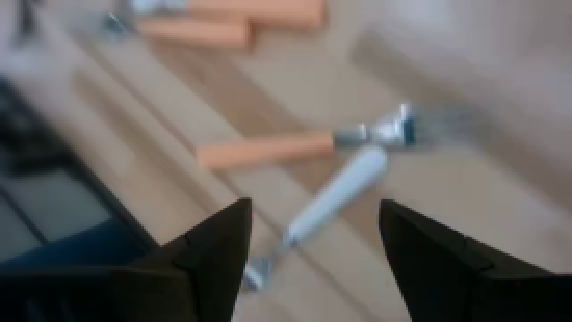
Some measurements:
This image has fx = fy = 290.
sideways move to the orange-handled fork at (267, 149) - left: 1 inch
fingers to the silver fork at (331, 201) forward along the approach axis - 3 inches
